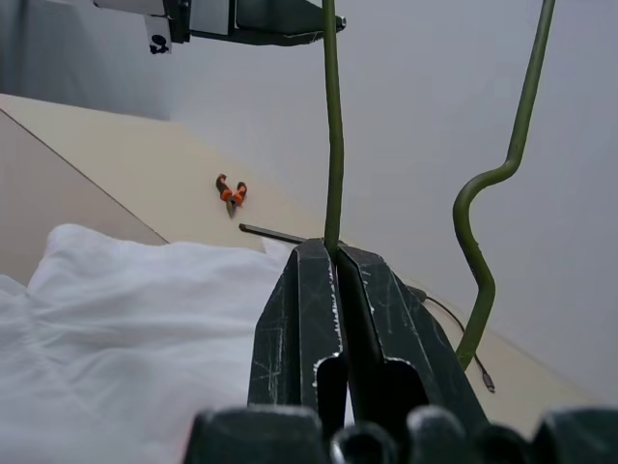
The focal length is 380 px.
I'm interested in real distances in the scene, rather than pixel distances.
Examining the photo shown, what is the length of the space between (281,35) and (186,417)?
0.835 feet

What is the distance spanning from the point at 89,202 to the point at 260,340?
491 millimetres

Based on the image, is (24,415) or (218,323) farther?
(218,323)

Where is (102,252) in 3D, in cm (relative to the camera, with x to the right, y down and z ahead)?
(-20.2, 2.4, 37.6)

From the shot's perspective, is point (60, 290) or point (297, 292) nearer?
point (297, 292)

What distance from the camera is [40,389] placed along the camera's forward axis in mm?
231

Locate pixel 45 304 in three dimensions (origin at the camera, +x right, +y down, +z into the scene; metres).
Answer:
(-0.203, 0.059, 0.294)

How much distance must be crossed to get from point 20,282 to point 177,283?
5.04 inches

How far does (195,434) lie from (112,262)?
374 millimetres

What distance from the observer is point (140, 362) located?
0.285 meters

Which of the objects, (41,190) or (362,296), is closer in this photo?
(362,296)

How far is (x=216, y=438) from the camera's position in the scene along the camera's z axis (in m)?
0.043

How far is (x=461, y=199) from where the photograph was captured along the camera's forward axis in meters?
0.084

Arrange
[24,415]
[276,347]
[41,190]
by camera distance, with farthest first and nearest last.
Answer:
[41,190], [24,415], [276,347]

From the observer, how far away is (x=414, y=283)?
2.272 feet

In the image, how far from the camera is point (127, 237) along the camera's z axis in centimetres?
44.3

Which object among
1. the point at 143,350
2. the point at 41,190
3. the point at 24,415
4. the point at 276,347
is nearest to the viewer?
the point at 276,347

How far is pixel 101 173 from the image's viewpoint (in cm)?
54.6

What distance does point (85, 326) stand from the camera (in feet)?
0.959

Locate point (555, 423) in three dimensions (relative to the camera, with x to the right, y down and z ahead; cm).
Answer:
(2.9, 2.3, 4.5)

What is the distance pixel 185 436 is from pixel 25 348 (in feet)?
0.401

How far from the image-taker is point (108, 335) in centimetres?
29.5

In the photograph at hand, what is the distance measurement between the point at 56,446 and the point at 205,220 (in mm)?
371
